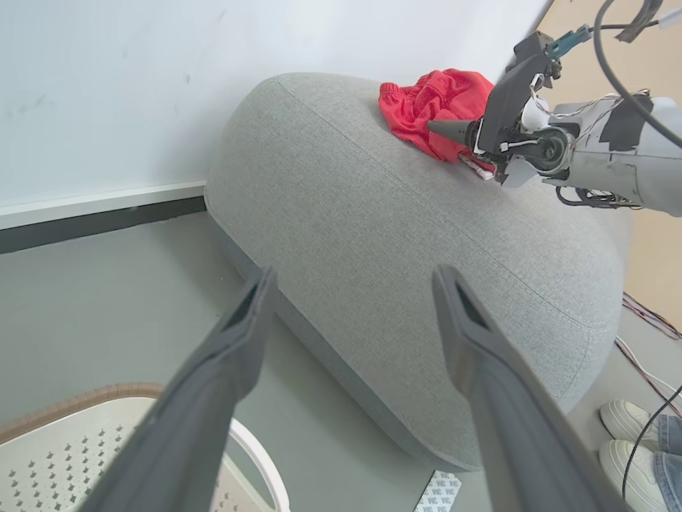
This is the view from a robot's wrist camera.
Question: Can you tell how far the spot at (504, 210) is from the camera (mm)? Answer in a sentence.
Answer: In camera coordinates, the spot at (504, 210) has a depth of 444 mm.

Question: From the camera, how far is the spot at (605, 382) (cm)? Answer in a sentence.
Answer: The spot at (605, 382) is at a depth of 86.4 cm.

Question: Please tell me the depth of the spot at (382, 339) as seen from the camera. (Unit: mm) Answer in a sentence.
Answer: The spot at (382, 339) has a depth from the camera of 449 mm.

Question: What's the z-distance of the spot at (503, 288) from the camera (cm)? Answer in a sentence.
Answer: From the viewpoint of this photo, the spot at (503, 288) is 38.9 cm away.

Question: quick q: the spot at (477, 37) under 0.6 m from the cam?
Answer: no

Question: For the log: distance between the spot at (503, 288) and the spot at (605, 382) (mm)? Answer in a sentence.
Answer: The Euclidean distance from the spot at (503, 288) to the spot at (605, 382) measures 704 mm.

